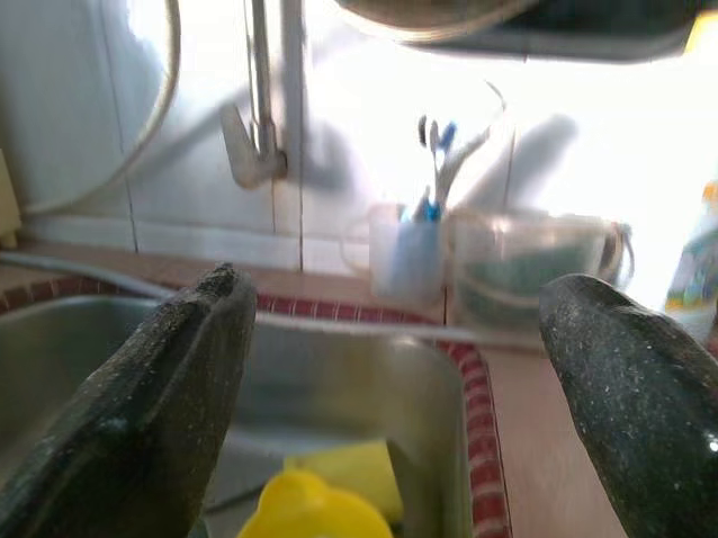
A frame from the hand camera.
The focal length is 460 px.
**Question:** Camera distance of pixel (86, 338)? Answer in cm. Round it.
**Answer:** 42 cm

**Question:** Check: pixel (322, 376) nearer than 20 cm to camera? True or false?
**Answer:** false

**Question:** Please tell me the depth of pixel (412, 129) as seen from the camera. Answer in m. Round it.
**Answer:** 0.40 m

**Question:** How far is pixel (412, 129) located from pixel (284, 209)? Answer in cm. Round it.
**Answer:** 15 cm

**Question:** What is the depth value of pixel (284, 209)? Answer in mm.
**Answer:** 452 mm

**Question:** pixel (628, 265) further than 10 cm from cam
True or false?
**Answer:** true

